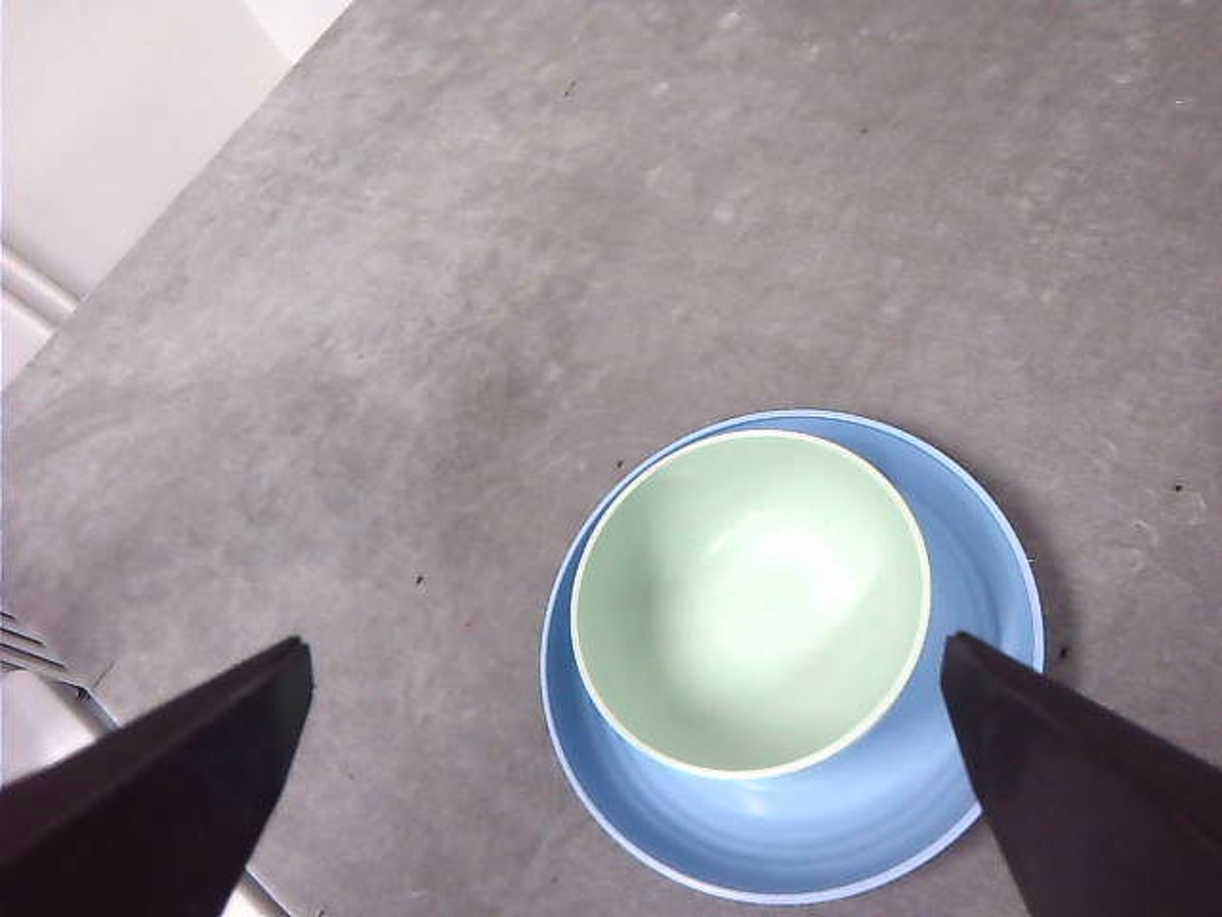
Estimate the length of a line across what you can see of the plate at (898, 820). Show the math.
Physical span ~ 19.7 cm
Opposite edges: (684, 883), (885, 426)
Span in the image = sqrt((885 - 684)**2 + (883 - 426)**2) = 499 px
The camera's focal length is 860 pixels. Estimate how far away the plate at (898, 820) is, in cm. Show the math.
Depth = focal length * physical span / span in the image = 860 * 19.7 / 499 = 34.0 cm
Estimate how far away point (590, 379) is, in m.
0.475
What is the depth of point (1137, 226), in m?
0.397
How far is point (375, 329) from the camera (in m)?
0.566
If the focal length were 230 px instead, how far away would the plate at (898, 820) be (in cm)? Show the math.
Depth = focal length * physical span / span in the image = 230 * 19.7 / 499 = 9.1 cm
